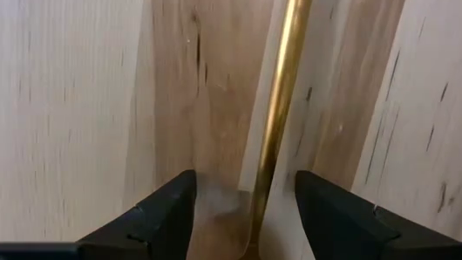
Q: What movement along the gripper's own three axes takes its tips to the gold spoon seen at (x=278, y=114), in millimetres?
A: 9 right, then 28 up, then 0 forward
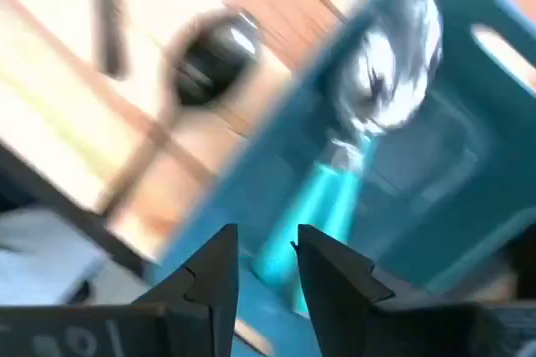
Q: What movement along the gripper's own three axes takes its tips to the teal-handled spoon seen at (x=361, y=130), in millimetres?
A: 58 right, then 17 up, then 89 forward
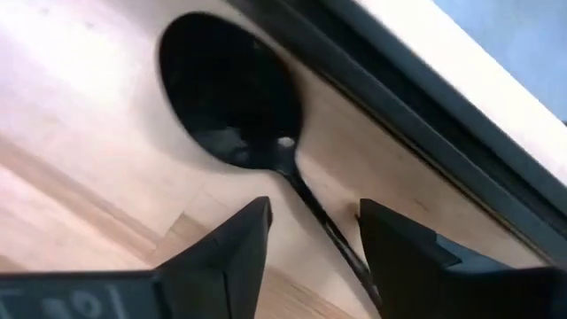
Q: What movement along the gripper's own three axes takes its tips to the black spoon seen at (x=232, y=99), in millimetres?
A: 27 left, then 43 up, then 14 back
